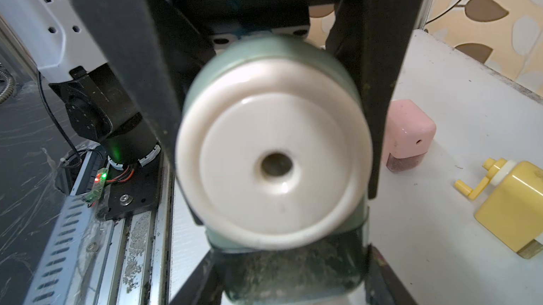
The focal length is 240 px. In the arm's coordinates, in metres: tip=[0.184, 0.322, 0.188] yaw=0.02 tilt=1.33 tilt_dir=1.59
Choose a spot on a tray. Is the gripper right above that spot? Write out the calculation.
Tray: pixel (334, 290)
Going straight down, the gripper lands at: (295, 263)
Gap right in the image ≈ 0.016 m
Gap up in the image ≈ -0.006 m
Image right, in the arm's axes = (cos(yaw), sin(yaw)) = (cos(0.02), sin(0.02)) = (1.000, 0.020)
Image up, in the arm's axes = (-sin(yaw), cos(yaw)) = (-0.020, 1.000)
Move = gap right × image right + gap up × image up = 0.016 × (1.000, 0.020) + (-0.006) × (-0.020, 1.000) = (0.016, -0.006) m
Goal = tip + move = (0.184, 0.322) + (0.016, -0.006) = (0.200, 0.316) m
Distance to move = √(0.016² + (-0.006)²) = 0.017 m
Lined up (within 0.02 m)? 0.017 < 0.02, so yes
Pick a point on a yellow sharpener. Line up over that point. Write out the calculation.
Yellow sharpener: pixel (531, 207)
Going straight down, the gripper lands at: (295, 263)
Gap right in the image ≈ 0.241 m
Gap up in the image ≈ 0.098 m
Image right, in the arm's axes = (cos(yaw), sin(yaw)) = (cos(0.02), sin(0.02)) = (1.000, 0.020)
Image up, in the arm's axes = (-sin(yaw), cos(yaw)) = (-0.020, 1.000)
Move = gap right × image right + gap up × image up = 0.241 × (1.000, 0.020) + 0.098 × (-0.020, 1.000) = (0.239, 0.103) m
Goal = tip + move = (0.184, 0.322) + (0.239, 0.103) = (0.423, 0.425) m
Distance to move = √(0.239² + 0.103²) = 0.260 m
Lined up before the move (within 0.02 m)? 0.260 ≥ 0.02, so no
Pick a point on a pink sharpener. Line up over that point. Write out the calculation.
Pink sharpener: pixel (406, 133)
Going straight down, the gripper lands at: (295, 263)
Gap right in the image ≈ 0.143 m
Gap up in the image ≈ 0.191 m
Image right, in the arm's axes = (cos(yaw), sin(yaw)) = (cos(0.02), sin(0.02)) = (1.000, 0.020)
Image up, in the arm's axes = (-sin(yaw), cos(yaw)) = (-0.020, 1.000)
Move = gap right × image right + gap up × image up = 0.143 × (1.000, 0.020) + 0.191 × (-0.020, 1.000) = (0.139, 0.194) m
Goal = tip + move = (0.184, 0.322) + (0.139, 0.194) = (0.323, 0.516) m
Distance to move = √(0.139² + 0.194²) = 0.239 m
Lined up before the move (within 0.02 m)? 0.239 ≥ 0.02, so no
